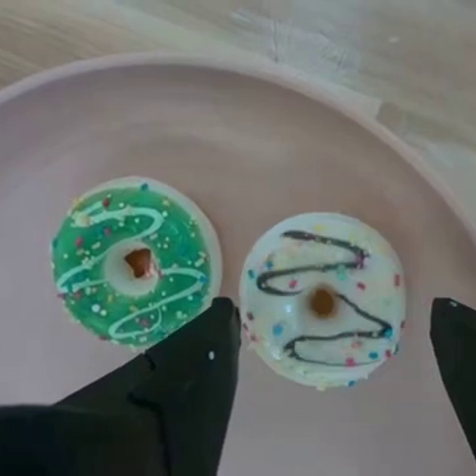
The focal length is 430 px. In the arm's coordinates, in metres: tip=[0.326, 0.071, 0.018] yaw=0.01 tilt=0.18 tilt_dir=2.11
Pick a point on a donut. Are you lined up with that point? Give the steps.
Donut: pixel (323, 295)
Going straight down, the gripper lands at: (337, 304)
Offset right in the image ≈ -0.004 m
Offset up in the image ≈ 0.002 m
Image right, in the arm's axes = (cos(yaw), sin(yaw)) = (cos(0.01), sin(0.01)) = (1.000, 0.010)
Image up, in the arm's axes = (-sin(yaw), cos(yaw)) = (-0.010, 1.000)
Move = offset right * image right + offset up * image up = -0.004 * (1.000, 0.010) + 0.002 * (-0.010, 1.000) = (-0.004, 0.002) m
New position = tip + move = (0.326, 0.071) + (-0.004, 0.002) = (0.322, 0.073) m
Length of the move = sqrt((-0.004)^2 + 0.002^2) = 0.004 m
Lined up (within 0.02 m)? 0.004 < 0.02, so yes
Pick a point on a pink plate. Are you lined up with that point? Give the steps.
Pink plate: pixel (222, 130)
Going straight down, the gripper lands at: (337, 304)
Offset right in the image ≈ -0.033 m
Offset up in the image ≈ 0.046 m
Image right, in the arm's axes = (cos(yaw), sin(yaw)) = (cos(0.01), sin(0.01)) = (1.000, 0.010)
Image up, in the arm's axes = (-sin(yaw), cos(yaw)) = (-0.010, 1.000)
Move = offset right * image right + offset up * image up = -0.033 * (1.000, 0.010) + 0.046 * (-0.010, 1.000) = (-0.033, 0.046) m
New position = tip + move = (0.326, 0.071) + (-0.033, 0.046) = (0.293, 0.117) m
Length of the move = sqrt((-0.033)^2 + 0.046^2) = 0.057 m
Lined up (within 0.02 m)? 0.057 >= 0.02, so no
